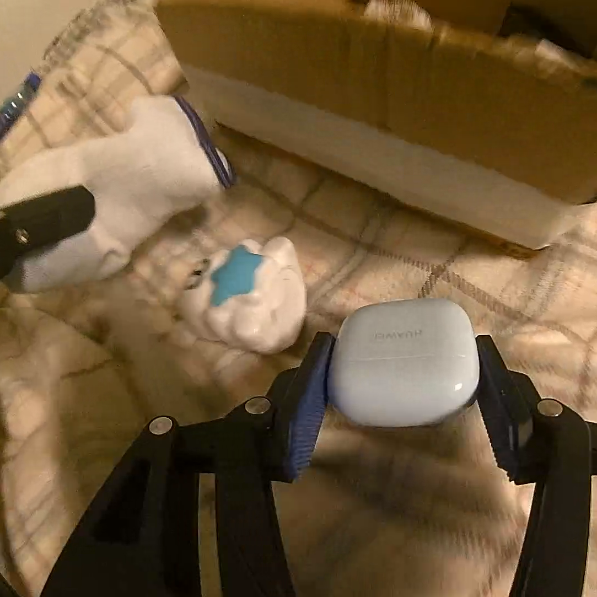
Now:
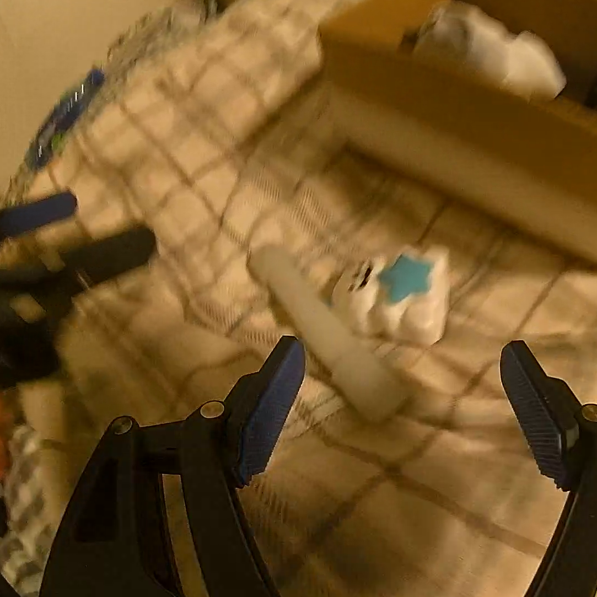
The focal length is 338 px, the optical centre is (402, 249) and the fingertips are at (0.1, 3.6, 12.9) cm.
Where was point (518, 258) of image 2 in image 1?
[400, 241]
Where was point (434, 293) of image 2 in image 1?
[265, 293]
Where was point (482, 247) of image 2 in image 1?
[352, 230]
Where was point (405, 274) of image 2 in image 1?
[231, 272]
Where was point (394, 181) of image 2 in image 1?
[268, 160]
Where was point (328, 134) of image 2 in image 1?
[205, 114]
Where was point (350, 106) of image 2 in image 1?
[199, 77]
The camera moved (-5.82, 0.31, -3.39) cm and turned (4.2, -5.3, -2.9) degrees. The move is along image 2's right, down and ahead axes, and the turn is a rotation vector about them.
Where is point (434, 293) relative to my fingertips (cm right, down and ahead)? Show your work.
In image 1: (265, 293)
Lens distortion: small
Without the rotation = (265, 293) rotated by (-4.2, 5.3, 2.9) degrees = (296, 311)
Parallax in x = 296 - 434 = -138 px
Pixels from centre = 296 - 402 = -106 px
Depth = (focal length * move right - pixels from centre * move ahead) / parallax = (338 * (-5.82) - (-106) * (-3.39)) / (-138) = (-1967.16 - 359.34) / (-138) = -2326.5 / (-138) = 16.9 cm
Right of the camera = (x - centre x) * depth / focal length = (434 - 402) * 16.9 / 338 = 1.6 cm
Down from the camera = (y - centre y) * depth / focal length = (293 - 249) * 16.9 / 338 = 2.2 cm
From the fingertips = (right, down, depth) - fingertips = (1.6, 2.2, 16.9) - (0.1, 3.6, 12.9) = (1.5, -1.4, 4.0) cm
Would the fingertips close on that exact spot? no
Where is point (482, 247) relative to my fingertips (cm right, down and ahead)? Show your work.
In image 1: (352, 230)
Lens distortion: small
Without the rotation = (352, 230) rotated by (-4.2, 5.3, 2.9) degrees = (384, 253)
Parallax in x = 384 - 482 = -98 px
Pixels from centre = 384 - 402 = -18 px
Depth = (focal length * move right - pixels from centre * move ahead) / parallax = (338 * (-5.82) - (-18) * (-3.39)) / (-98) = (-1967.16 - 61.02) / (-98) = -2028.18 / (-98) = 20.7 cm
Right of the camera = (x - centre x) * depth / focal length = (482 - 402) * 20.7 / 338 = 4.9 cm
Down from the camera = (y - centre y) * depth / focal length = (247 - 249) * 20.7 / 338 = -0.1 cm
From the fingertips = (right, down, depth) - fingertips = (4.9, -0.1, 20.7) - (0.1, 3.6, 12.9) = (4.8, -3.7, 7.8) cm
Would the fingertips close on that exact spot? no
